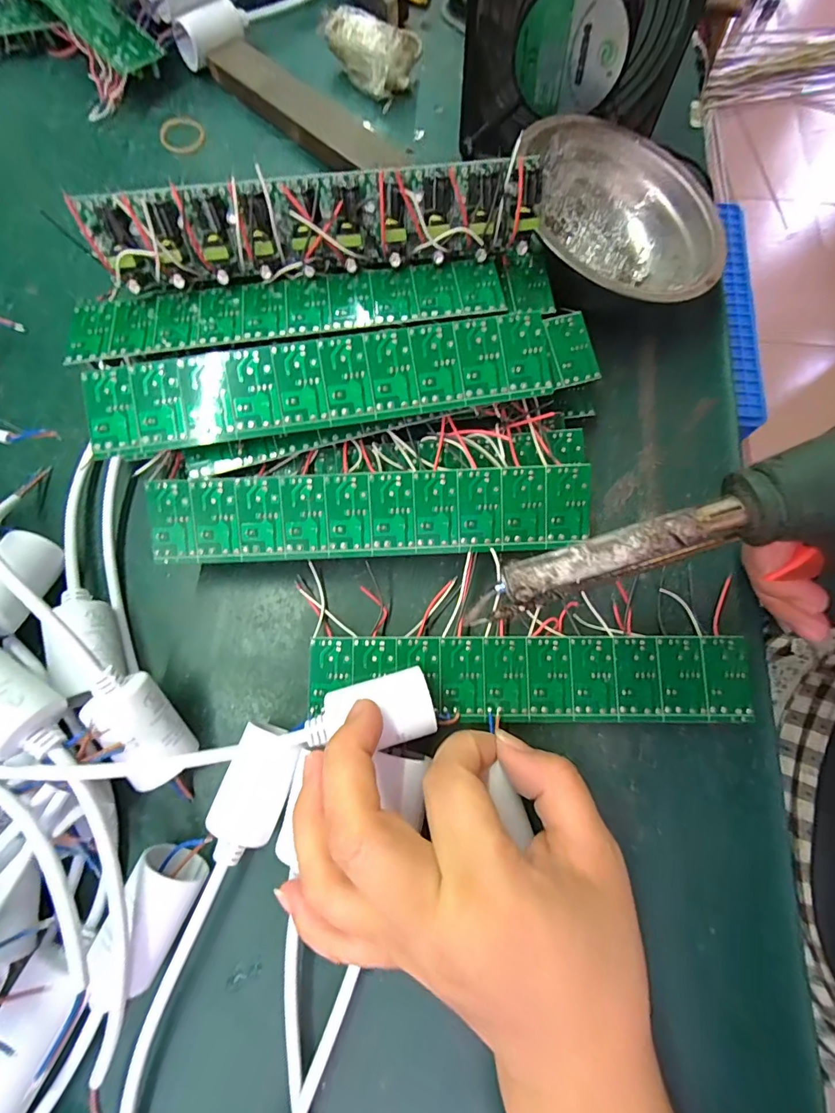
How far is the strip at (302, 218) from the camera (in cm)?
20.5
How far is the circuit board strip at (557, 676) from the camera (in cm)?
21.6
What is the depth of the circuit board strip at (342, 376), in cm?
21.0
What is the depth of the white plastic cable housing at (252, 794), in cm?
19.7
